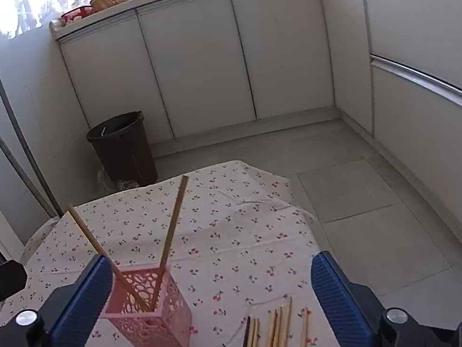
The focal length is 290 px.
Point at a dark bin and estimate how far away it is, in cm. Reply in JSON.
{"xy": [122, 148], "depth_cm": 109.9}
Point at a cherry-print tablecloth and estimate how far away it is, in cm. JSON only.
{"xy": [241, 242], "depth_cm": 47.9}
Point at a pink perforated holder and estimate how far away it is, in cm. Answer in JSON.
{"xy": [153, 316], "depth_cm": 27.4}
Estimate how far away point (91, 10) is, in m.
1.14
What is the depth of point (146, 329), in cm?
29.2
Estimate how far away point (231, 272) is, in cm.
43.0
